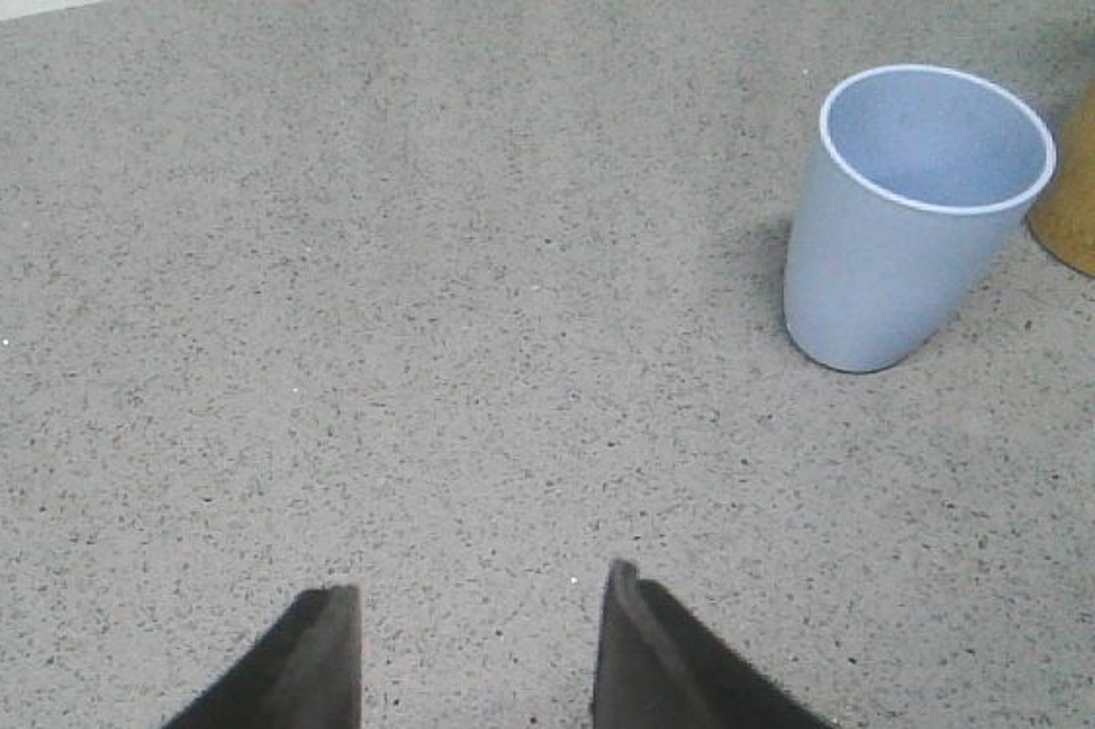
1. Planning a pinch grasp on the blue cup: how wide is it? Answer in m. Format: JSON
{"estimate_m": 0.077}
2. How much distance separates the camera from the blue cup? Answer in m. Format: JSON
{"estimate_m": 0.378}
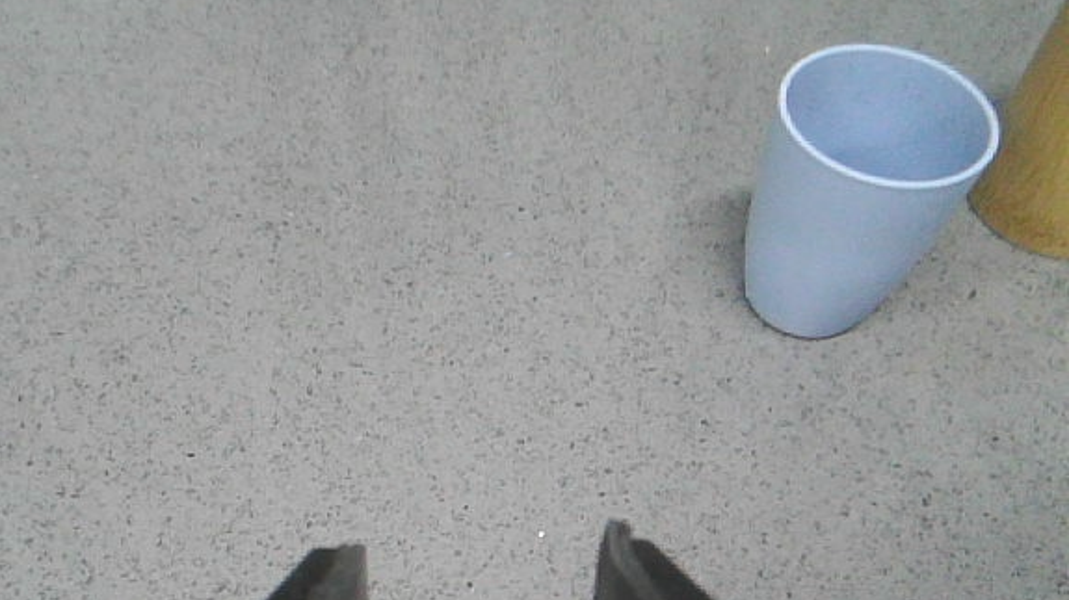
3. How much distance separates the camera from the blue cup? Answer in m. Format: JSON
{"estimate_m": 0.383}
